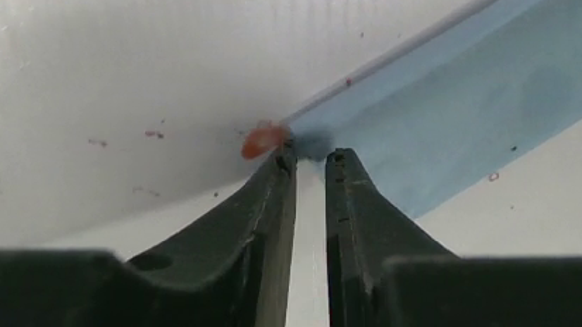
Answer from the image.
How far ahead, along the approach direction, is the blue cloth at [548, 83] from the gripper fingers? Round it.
Estimated 3 centimetres.
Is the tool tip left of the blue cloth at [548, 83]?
yep
